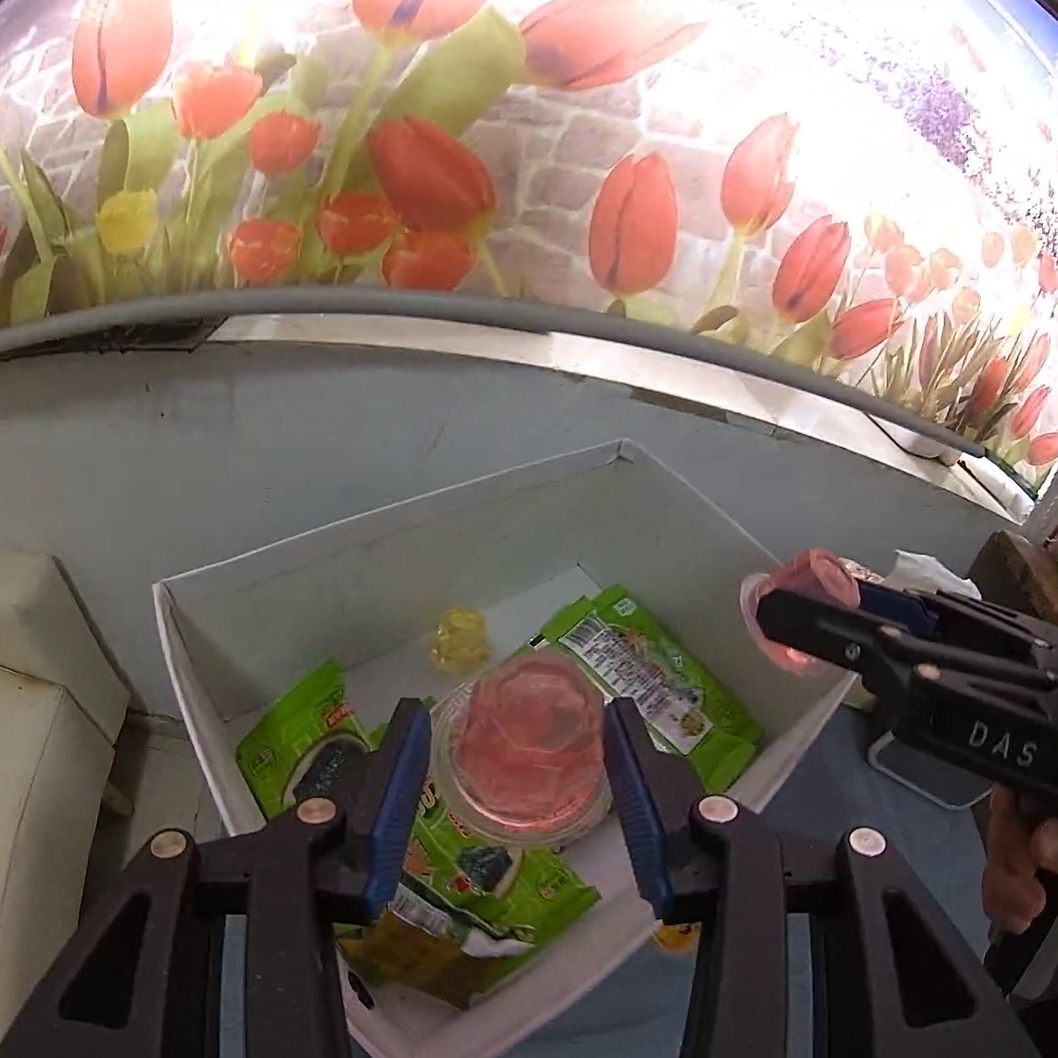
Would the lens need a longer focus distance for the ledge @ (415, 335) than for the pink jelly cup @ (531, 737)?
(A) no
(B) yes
(B) yes
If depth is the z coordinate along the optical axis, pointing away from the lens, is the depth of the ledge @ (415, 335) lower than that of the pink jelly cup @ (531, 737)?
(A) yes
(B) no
(B) no
